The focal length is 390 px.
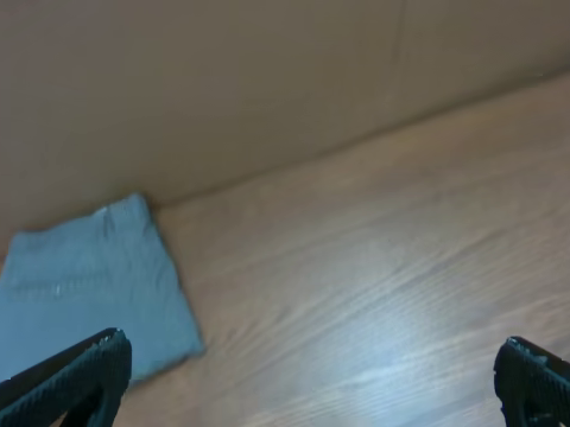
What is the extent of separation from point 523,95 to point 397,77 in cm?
31.0

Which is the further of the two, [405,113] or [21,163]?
[405,113]

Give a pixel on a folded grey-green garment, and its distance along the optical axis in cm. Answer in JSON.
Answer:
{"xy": [84, 291], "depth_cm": 54.2}

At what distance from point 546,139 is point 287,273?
522mm

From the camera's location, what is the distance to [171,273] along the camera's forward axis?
575mm

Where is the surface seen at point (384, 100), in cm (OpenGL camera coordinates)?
(16.8, 19.1, -63.8)

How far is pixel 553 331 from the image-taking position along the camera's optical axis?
493 millimetres

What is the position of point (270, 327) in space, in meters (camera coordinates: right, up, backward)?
(-0.020, -0.165, -0.558)

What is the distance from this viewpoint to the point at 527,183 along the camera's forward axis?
61.6cm

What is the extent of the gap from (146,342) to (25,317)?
0.549 feet

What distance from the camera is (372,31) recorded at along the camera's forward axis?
20.15 inches

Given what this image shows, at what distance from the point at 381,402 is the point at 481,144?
476 mm

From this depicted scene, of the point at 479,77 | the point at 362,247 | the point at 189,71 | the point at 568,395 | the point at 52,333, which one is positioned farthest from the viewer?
the point at 479,77

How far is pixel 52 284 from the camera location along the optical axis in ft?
1.809

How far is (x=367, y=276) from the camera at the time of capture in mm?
576

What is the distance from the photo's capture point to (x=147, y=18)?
16.34 inches

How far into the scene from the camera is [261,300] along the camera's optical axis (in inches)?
22.92

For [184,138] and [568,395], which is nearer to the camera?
[568,395]
